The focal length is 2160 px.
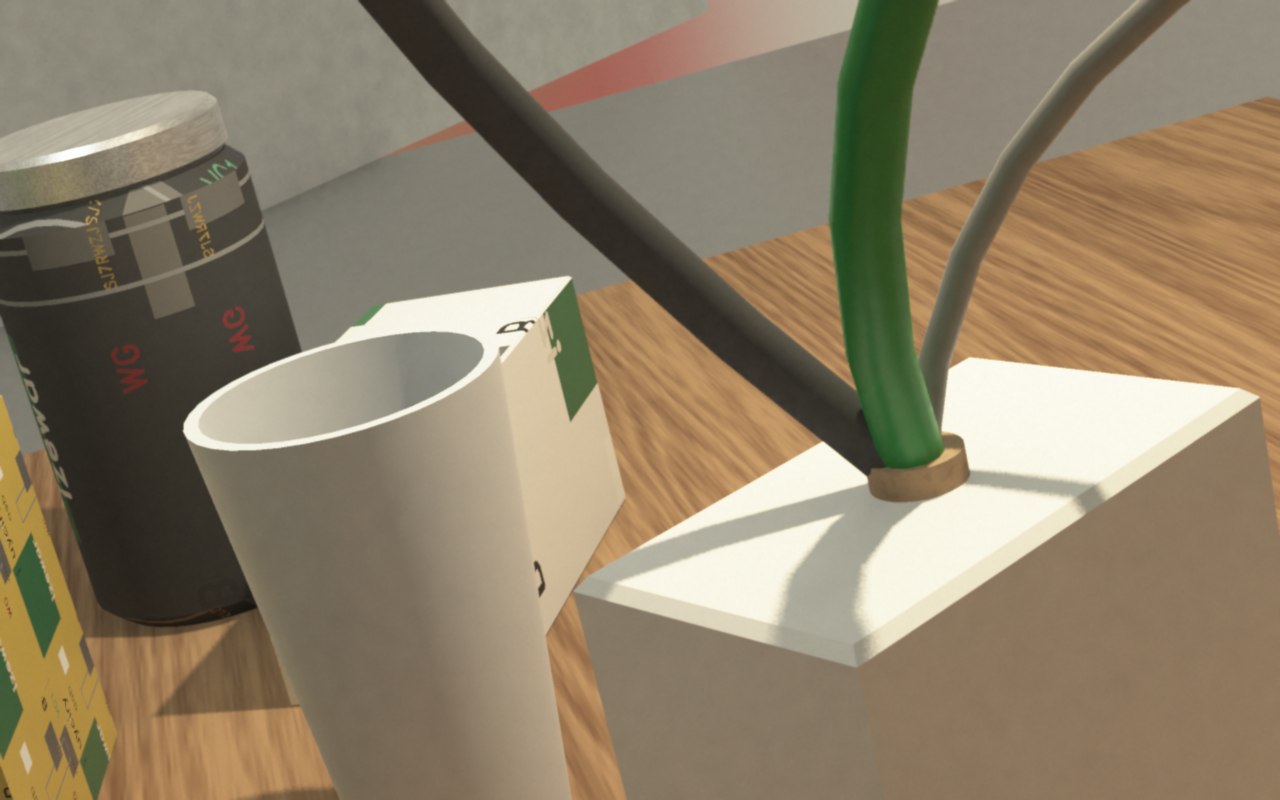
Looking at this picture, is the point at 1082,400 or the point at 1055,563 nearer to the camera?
the point at 1055,563

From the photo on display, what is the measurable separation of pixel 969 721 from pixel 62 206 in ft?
1.209

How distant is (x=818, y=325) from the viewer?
2.511ft

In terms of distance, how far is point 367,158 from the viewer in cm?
503.2

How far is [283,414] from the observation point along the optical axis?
469 mm

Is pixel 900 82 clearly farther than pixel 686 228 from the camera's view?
No

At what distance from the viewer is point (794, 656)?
292mm

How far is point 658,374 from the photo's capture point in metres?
0.754

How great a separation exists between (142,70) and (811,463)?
4.383 meters

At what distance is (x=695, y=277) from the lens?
317mm

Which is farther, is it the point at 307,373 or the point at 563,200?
the point at 307,373

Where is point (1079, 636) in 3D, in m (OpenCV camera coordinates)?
(0.064, 0.034, 0.314)

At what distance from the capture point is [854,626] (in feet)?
0.952

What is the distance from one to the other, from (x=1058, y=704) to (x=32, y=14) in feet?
14.096

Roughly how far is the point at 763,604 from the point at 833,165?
0.062m

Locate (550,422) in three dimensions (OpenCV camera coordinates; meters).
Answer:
(-0.025, 0.006, 0.594)

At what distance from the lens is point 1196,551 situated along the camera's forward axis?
33.1 cm

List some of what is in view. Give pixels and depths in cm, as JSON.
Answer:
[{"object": "jar", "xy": [138, 334], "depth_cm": 59.9}]
